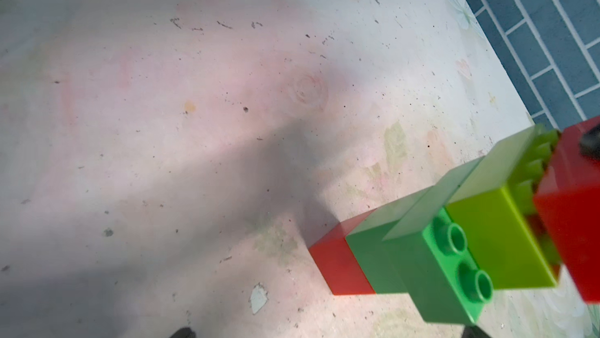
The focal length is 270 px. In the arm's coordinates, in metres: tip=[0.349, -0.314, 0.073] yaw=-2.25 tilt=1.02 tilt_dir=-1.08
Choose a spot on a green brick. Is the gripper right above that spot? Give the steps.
Green brick: pixel (489, 206)
Spot straight below the gripper: (263, 322)
Offset right in the picture ≈ 0.022 m
Offset up in the picture ≈ 0.030 m
Picture right, in the arm's axes = (cos(yaw), sin(yaw)) = (cos(-2.25), sin(-2.25)) = (-0.628, -0.778)
Picture up, in the arm's axes = (-sin(yaw), cos(yaw)) = (0.778, -0.628)
Move = offset right × picture right + offset up × picture up = 0.022 × (-0.628, -0.778) + 0.030 × (0.778, -0.628) = (0.010, -0.036) m
Target = tip + move = (0.349, -0.314) + (0.010, -0.036) = (0.359, -0.350) m
Length of the move = √(0.010² + (-0.036)²) = 0.037 m
Lined up (within 0.02 m)? 0.037 ≥ 0.02, so no
